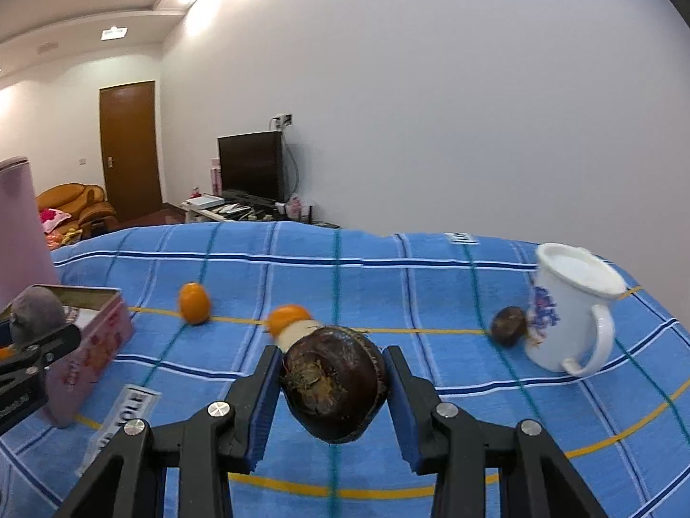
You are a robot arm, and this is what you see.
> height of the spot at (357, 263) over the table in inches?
1.5
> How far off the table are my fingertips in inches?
3.1
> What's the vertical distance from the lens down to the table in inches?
6.7
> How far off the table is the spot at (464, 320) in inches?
0.0
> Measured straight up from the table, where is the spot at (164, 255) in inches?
1.6
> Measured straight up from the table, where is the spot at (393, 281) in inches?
1.1
